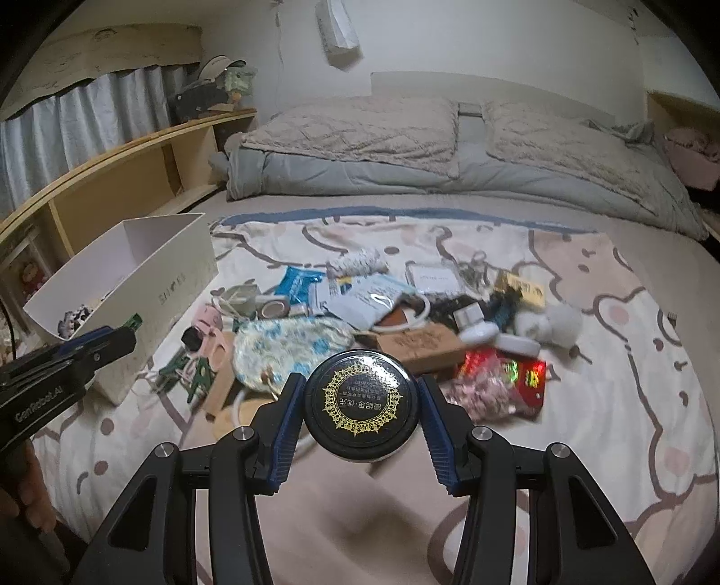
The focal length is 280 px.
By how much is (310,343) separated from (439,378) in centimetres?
12.6

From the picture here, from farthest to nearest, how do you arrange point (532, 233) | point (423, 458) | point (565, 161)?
point (565, 161)
point (532, 233)
point (423, 458)

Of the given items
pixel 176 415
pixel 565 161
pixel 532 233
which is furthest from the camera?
pixel 565 161

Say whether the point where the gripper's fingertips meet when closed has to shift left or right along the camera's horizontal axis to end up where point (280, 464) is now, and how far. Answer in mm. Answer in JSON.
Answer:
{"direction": "left", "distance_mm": 25}

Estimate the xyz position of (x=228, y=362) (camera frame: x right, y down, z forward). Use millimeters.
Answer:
(-130, 51, 246)

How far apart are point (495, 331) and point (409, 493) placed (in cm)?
16.3

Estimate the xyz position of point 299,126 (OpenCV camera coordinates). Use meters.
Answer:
(-0.196, -0.575, 0.721)

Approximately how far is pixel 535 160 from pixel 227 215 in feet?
2.991

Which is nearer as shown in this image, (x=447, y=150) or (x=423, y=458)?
(x=423, y=458)

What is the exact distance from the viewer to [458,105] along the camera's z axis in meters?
0.801

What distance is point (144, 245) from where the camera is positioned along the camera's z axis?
43.3 cm

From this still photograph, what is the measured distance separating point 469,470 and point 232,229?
0.587 m

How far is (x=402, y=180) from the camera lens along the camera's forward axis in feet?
2.314

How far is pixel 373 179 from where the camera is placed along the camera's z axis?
71.5 cm

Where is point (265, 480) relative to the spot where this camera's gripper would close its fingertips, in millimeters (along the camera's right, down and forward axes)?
(-27, 9, -68)

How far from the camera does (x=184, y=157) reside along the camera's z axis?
0.848 metres

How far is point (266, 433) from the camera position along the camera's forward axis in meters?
0.077

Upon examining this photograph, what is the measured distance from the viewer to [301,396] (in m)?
0.104

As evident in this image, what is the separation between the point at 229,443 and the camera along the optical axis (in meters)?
0.068

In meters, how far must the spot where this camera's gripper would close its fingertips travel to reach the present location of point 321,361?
0.135

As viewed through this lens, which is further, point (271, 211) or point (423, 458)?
point (271, 211)

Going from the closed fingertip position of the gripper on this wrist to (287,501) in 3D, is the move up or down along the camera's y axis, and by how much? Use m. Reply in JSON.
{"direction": "down", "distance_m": 0.108}

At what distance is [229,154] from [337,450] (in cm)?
99.5

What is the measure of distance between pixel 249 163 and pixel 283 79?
1.937ft

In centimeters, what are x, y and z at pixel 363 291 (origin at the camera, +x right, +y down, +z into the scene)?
(0.2, -2.1, 32.5)

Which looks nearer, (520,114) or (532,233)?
(532,233)

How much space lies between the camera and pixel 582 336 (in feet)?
0.856
